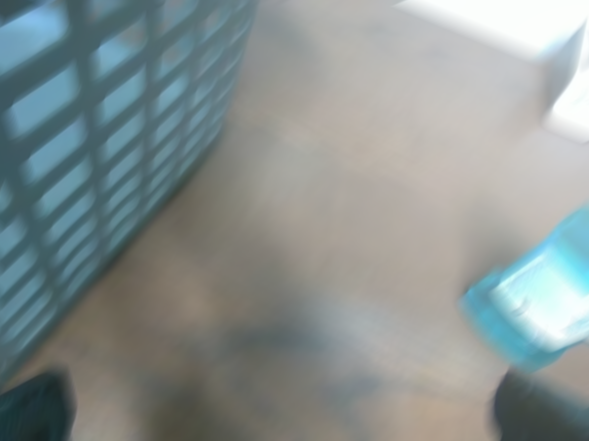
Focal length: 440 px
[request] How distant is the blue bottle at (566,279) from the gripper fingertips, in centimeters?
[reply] 25.1 centimetres
